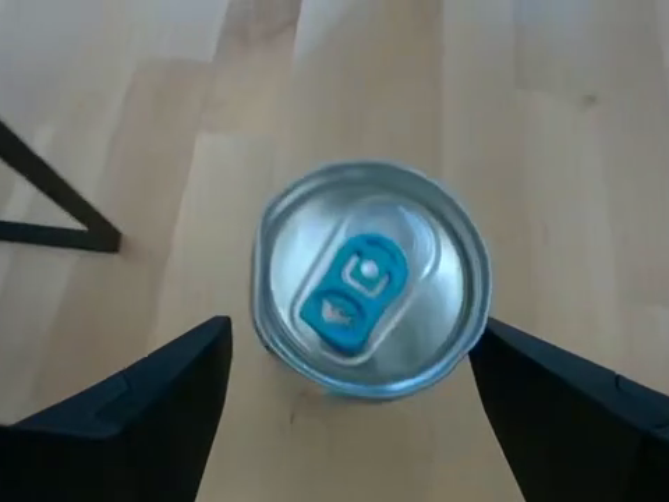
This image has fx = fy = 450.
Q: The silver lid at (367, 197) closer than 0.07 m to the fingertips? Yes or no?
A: Yes.
